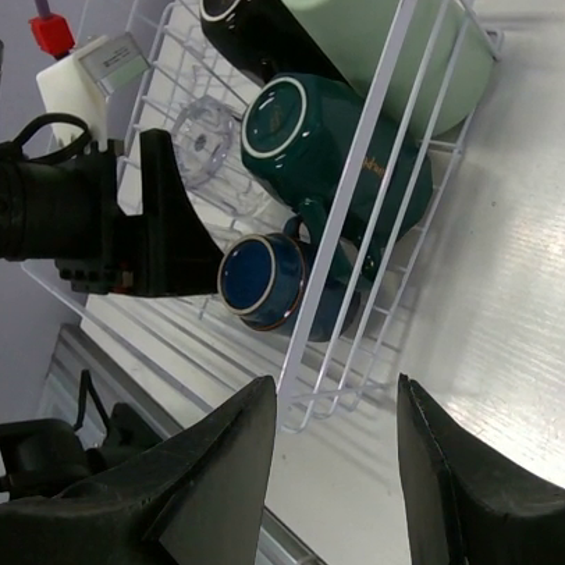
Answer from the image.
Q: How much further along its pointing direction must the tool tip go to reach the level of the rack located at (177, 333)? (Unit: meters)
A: I'd say 0.269 meters.
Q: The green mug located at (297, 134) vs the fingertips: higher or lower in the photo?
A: The green mug located at (297, 134) is higher in the photo.
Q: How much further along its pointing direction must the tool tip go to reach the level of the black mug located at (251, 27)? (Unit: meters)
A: I'd say 0.282 meters.
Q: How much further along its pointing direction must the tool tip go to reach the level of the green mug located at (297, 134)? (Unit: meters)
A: I'd say 0.180 meters.
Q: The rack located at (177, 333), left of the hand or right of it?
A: It's left for the rack located at (177, 333).
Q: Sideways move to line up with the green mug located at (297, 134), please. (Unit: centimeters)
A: My estimate is 2.6 centimeters to the left.
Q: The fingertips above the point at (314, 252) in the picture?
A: No.
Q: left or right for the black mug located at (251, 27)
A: Left, that's it.
